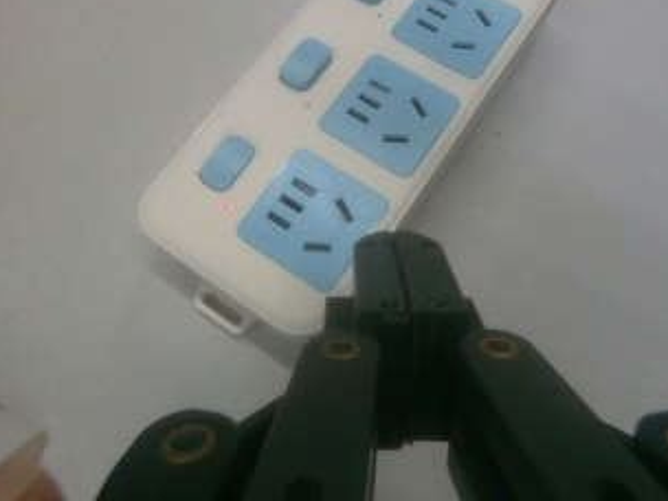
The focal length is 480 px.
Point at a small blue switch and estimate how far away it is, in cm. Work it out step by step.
Location: (227, 163)
Edge pixels: (208, 186), (243, 141)
Apparent size = √((243 - 208)² + (186 - 141)²) = 57 px
True size ≈ 1.8 cm
Distance from the camera = focal length · true size / apparent size = 480 · 1.8 / 57 = 15.2 cm
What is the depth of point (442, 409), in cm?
7.9
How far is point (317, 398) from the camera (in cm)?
6.1
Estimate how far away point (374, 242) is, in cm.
11.0
